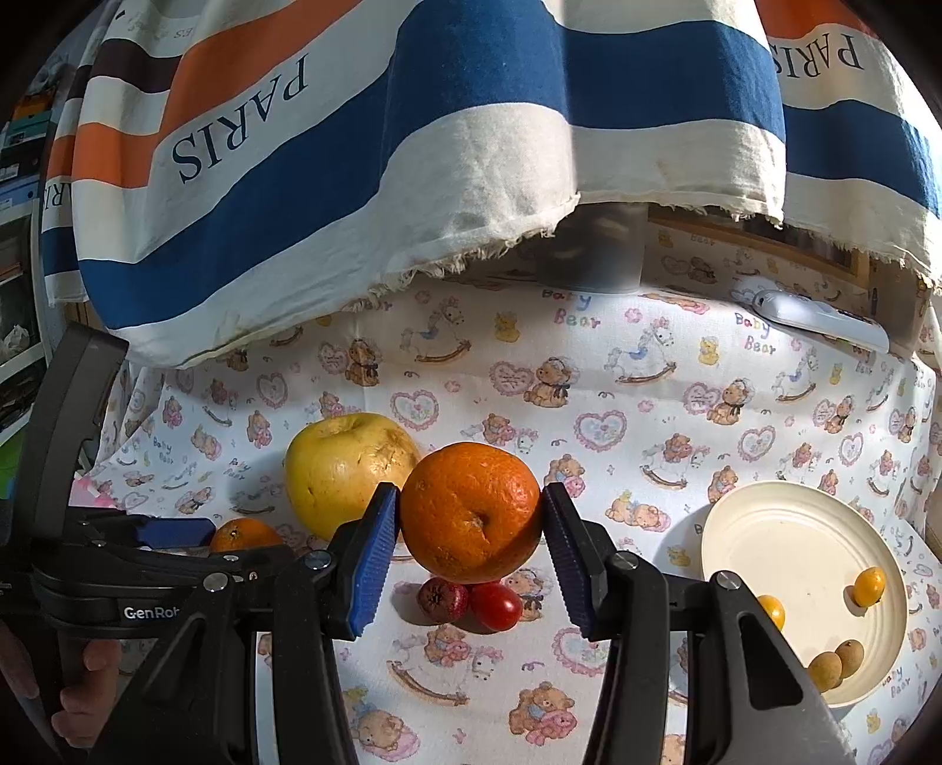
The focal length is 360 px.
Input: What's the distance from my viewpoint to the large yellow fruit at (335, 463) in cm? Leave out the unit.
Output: 17.9
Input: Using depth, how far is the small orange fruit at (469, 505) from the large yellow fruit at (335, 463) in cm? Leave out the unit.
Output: 10.3
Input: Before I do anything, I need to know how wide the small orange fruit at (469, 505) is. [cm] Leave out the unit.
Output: 4.4
